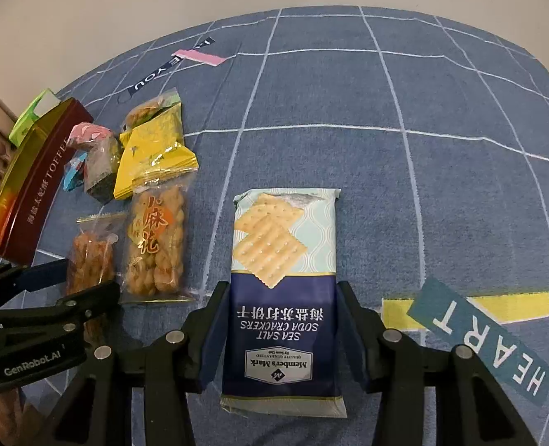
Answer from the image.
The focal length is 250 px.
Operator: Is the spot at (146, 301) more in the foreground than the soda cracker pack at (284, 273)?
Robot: No
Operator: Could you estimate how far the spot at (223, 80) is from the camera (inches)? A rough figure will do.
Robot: Approx. 9 inches
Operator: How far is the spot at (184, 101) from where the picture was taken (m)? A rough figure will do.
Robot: Approx. 0.23 metres
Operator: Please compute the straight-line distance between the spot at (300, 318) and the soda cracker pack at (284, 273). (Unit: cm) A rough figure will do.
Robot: Approx. 2 centimetres
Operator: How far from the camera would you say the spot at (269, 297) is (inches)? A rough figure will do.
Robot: Approx. 4 inches
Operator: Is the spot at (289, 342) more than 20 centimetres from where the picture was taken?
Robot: No
